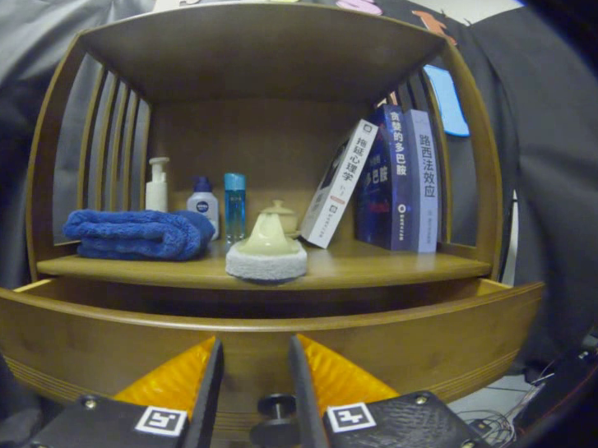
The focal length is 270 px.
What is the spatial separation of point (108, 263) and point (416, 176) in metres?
0.442

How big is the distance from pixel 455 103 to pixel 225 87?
28.55 inches

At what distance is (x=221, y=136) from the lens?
1.831 feet

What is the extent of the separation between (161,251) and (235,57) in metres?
0.392

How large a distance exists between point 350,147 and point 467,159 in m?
0.539

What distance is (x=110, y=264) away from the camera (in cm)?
24.0

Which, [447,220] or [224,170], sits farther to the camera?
[224,170]

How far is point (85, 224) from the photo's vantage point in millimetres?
250

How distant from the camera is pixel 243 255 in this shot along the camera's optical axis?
0.227 metres

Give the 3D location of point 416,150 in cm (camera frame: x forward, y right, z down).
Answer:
(37.8, 18.6, -13.0)

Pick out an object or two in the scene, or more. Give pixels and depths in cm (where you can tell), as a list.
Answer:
- tall blue bottle (234, 205): 48.5 cm
- folded blue towel (137, 233): 25.9 cm
- wooden cabinet (259, 48): 35.4 cm
- white pump bottle (156, 186): 46.2 cm
- dark round knob (277, 407)
- small blue-capped bottle (202, 198): 48.4 cm

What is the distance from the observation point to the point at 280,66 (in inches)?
16.56

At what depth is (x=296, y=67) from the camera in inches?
16.81

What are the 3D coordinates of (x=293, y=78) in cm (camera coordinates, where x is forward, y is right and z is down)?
(47.0, 0.1, -33.7)

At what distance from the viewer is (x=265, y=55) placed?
380 mm

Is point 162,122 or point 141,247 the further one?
point 162,122

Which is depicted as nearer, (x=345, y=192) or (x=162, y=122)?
(x=345, y=192)

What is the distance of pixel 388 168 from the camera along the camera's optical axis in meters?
0.408
